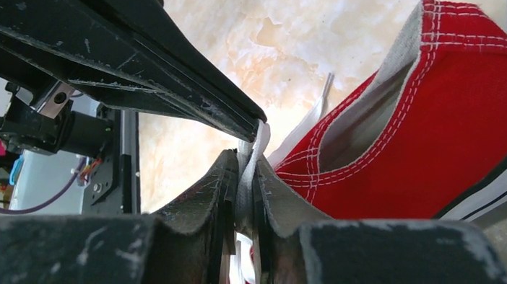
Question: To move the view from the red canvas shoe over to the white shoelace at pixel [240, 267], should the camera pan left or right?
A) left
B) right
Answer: A

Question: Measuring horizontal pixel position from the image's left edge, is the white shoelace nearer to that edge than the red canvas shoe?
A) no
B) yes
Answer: B

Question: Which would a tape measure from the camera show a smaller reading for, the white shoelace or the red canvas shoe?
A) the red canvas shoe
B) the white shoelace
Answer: A

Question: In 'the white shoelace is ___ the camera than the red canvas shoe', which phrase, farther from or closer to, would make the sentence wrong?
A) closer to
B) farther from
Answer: A

